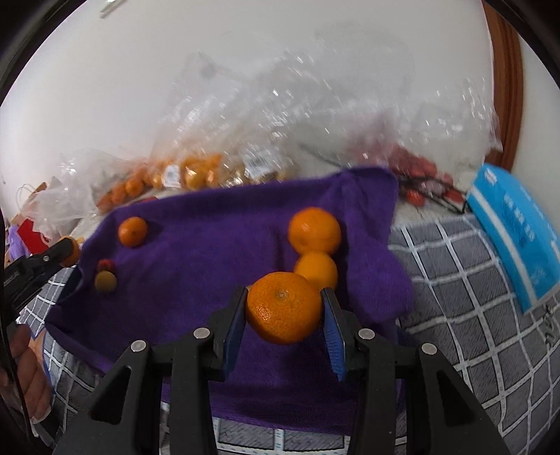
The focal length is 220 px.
(1) For this image, determine the depth of the surface at 229,287. Answer in millimetres.
Solution: 171 millimeters.
(2) Tell me the distance from the viewpoint to the surface at 207,230. Answer in millimetres.
Solution: 230 millimeters.
(3) Is the surface at 304,302 or is the surface at 164,270 the farther one from the camera?
Solution: The surface at 164,270.
(4) Relative to the camera, is the surface at 331,324 nearer than the surface at 131,126?
Solution: Yes.
(5) I want to know how far the surface at 296,398 is from the camera. Answer in millimetres.
Solution: 102 millimeters.
(6) how far away is the surface at 207,230 from the surface at 131,126
Answer in millimetres.
Solution: 367 millimeters.
